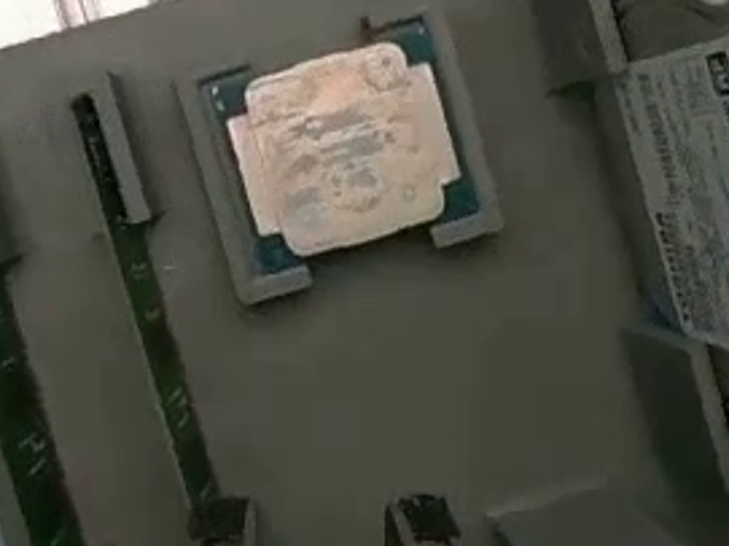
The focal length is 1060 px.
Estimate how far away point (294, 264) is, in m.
0.25
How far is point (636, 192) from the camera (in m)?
0.24
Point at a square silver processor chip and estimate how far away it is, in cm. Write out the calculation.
Pixel: (345, 160)
Edge pixels: (243, 178), (445, 120)
Span in the image = √((445 − 243)² + (178 − 120)²) = 210 px
Physical span ≈ 4.8 cm
Depth = focal length × physical span ÷ span in the image = 1060 × 4.8 ÷ 210 = 24.2 cm
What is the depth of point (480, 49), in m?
0.26
